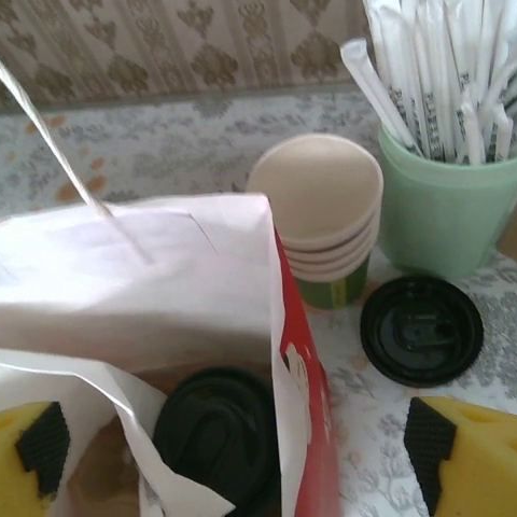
(1) Which way to the takeout coffee from the tool tip, left or right?
Solution: left
(2) Along the approach axis only, how far from the fingertips to the takeout coffee?
Solution: about 10.9cm
(3) Tell me the gap between the fingertips and the loose black lid.
Solution: about 29.4cm
